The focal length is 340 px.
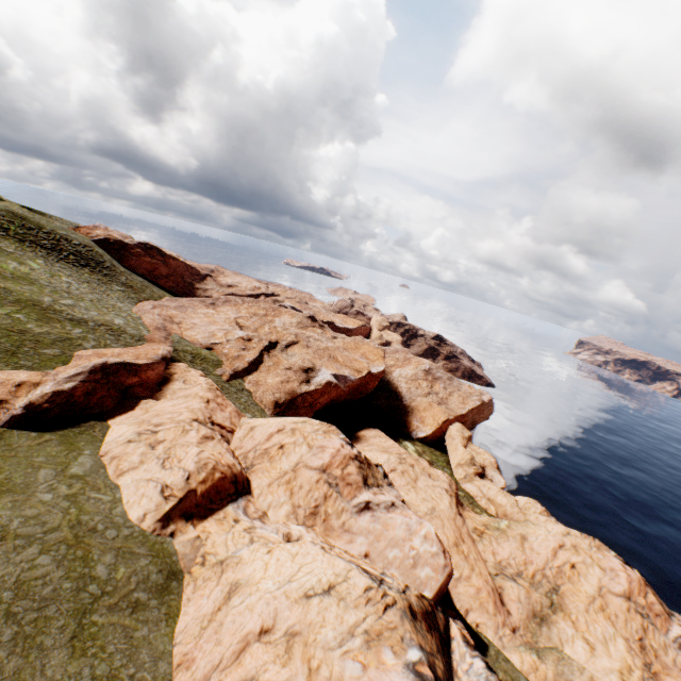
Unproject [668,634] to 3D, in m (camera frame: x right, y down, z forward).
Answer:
(23.91, 21.43, 24.80)

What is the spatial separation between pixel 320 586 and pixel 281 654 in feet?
7.91

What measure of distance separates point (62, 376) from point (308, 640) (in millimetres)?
22884

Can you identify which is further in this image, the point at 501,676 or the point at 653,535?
the point at 653,535

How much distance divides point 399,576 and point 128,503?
16.0m

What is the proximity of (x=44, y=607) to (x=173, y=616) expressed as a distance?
457cm

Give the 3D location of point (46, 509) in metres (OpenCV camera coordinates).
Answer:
(-13.23, 7.58, 15.31)

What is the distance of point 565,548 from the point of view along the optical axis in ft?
94.4

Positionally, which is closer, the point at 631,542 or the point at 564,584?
the point at 564,584

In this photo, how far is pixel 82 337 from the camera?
31578mm

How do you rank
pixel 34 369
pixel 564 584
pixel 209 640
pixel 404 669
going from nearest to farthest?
pixel 404 669 < pixel 209 640 < pixel 34 369 < pixel 564 584

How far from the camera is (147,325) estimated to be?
1647 inches

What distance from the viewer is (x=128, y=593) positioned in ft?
45.2

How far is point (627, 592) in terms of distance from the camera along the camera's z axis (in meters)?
26.3

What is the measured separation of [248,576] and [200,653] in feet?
9.19

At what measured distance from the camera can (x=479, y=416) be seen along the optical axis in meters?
65.1

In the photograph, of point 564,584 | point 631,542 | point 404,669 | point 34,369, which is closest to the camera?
point 404,669

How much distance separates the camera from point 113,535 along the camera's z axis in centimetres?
1555

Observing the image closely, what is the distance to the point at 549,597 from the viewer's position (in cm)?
2592

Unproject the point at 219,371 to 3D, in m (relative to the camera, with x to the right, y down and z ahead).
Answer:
(-14.20, 3.69, 40.03)

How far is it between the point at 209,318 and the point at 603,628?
177 feet

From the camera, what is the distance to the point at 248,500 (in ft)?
70.2

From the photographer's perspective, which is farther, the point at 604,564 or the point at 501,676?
the point at 604,564
